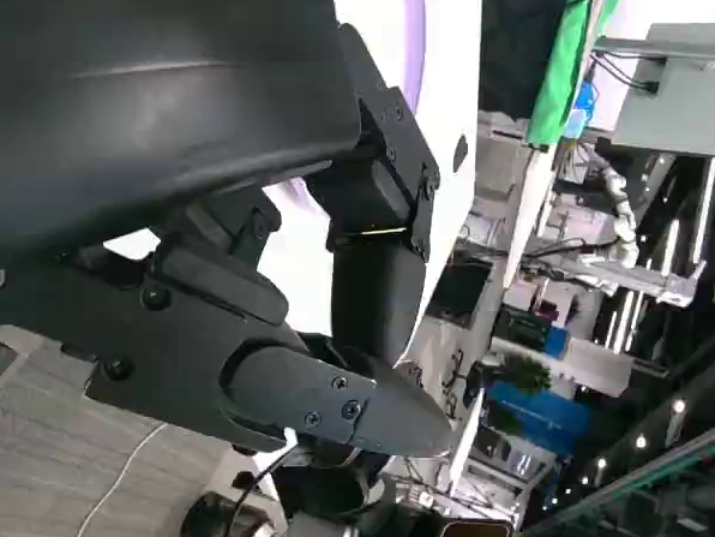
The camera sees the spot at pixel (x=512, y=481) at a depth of 5.09 meters.
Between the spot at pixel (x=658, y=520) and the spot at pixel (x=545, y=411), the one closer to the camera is the spot at pixel (x=658, y=520).
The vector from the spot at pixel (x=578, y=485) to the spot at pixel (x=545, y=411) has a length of 0.81 meters.
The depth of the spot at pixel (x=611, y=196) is 2.14 meters.
